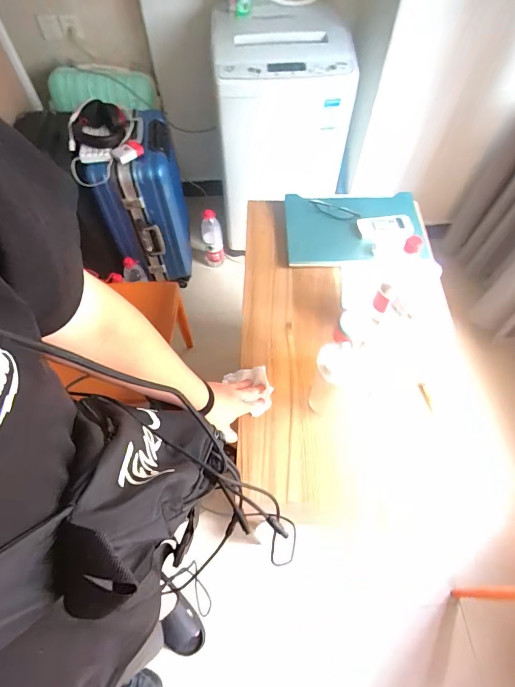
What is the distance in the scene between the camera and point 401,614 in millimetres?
1229

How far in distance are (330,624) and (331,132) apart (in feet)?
5.83

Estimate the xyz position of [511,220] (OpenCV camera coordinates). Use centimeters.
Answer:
(113.7, -55.0, 166.6)

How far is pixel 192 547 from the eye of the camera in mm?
1299

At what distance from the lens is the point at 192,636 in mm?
1168

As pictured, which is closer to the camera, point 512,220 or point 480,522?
point 480,522

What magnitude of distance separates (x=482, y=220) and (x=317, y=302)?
4.543 ft

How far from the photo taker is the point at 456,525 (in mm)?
1277

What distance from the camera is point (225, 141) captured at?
1.74m

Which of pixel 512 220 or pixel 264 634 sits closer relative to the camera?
pixel 264 634

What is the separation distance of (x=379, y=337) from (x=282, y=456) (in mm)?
380

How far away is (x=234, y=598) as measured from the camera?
1.32 metres

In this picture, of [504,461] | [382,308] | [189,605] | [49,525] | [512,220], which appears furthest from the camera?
[512,220]

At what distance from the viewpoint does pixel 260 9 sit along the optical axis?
154.3 centimetres

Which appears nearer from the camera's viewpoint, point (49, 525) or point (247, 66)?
point (49, 525)

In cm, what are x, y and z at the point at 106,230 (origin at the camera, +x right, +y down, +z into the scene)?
(-60.1, -45.1, 148.4)

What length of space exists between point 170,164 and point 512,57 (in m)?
1.31

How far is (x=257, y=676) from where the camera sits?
118.2 centimetres

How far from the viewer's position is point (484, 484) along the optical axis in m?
1.30

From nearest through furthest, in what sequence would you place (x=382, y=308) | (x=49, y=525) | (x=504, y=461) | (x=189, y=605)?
(x=49, y=525)
(x=382, y=308)
(x=189, y=605)
(x=504, y=461)

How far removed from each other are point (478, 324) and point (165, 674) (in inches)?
73.88

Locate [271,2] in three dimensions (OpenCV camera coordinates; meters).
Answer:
(0.056, -1.360, 1.487)

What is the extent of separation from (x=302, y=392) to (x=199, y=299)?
129.2 centimetres
